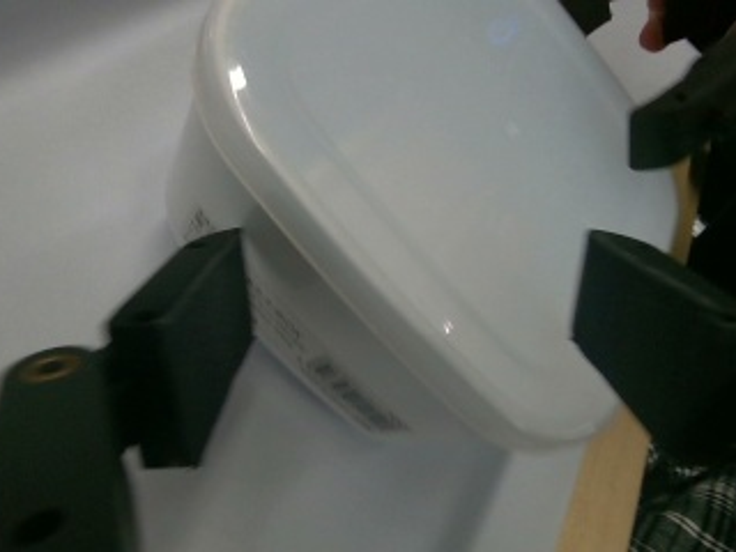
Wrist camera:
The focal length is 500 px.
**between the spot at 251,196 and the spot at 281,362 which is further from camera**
The more distant is the spot at 281,362.

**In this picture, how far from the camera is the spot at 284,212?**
Estimated at 9cm.

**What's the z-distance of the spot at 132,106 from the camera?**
Looks like 15cm.

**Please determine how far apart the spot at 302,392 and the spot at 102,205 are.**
Looks like 7cm.

